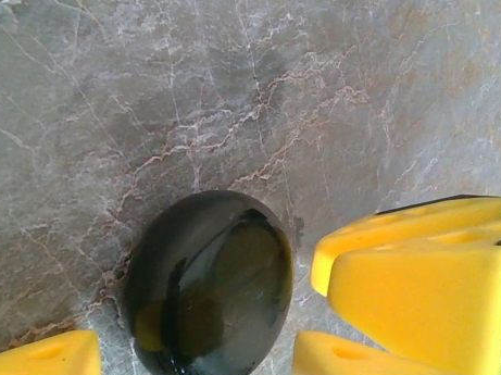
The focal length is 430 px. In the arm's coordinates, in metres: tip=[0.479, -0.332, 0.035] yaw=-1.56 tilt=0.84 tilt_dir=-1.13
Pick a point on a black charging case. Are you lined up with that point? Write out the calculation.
Black charging case: at (211, 289)
Going straight down, the gripper lands at: (194, 350)
Offset right in the image ≈ 0.004 m
Offset up in the image ≈ 0.014 m
Image right, in the arm's axes = (cos(yaw), sin(yaw)) = (cos(-1.56), sin(-1.56)) = (0.011, -1.000)
Image up, in the arm's axes = (-sin(yaw), cos(yaw)) = (1.000, 0.011)
Move = offset right * image right + offset up * image up = 0.004 * (0.011, -1.000) + 0.014 * (1.000, 0.011) = (0.014, -0.004) m
Goal = tip + move = (0.479, -0.332) + (0.014, -0.004) = (0.493, -0.336) m
Length of the move = sqrt(0.014^2 + (-0.004)^2) = 0.015 m
Lined up (within 0.02 m)? 0.015 < 0.02, so yes
